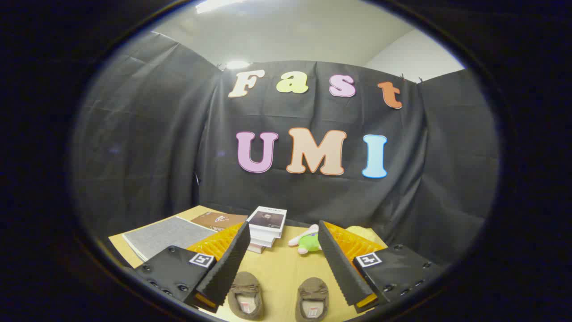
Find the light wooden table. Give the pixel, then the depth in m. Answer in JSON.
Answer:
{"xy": [277, 269], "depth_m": 0.396}

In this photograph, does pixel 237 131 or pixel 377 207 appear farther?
pixel 237 131

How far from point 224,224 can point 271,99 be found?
3.070 feet

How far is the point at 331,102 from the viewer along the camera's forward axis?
87.5 cm

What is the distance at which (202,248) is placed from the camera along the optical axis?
7.7 centimetres

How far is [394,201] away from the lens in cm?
80.4

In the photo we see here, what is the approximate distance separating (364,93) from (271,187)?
1.02 metres

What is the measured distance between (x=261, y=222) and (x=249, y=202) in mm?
399

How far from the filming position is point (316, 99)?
2.911 feet

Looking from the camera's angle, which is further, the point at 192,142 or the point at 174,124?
the point at 192,142

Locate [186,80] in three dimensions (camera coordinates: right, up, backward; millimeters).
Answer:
(-738, 704, -660)

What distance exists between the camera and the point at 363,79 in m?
0.83

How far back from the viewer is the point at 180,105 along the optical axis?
71.1 centimetres

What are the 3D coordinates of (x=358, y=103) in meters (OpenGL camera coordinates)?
(0.479, 0.499, -0.848)

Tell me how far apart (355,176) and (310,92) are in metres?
0.72

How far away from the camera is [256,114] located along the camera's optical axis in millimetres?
940

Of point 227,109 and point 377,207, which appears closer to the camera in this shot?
point 377,207

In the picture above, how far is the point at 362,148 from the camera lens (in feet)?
2.80
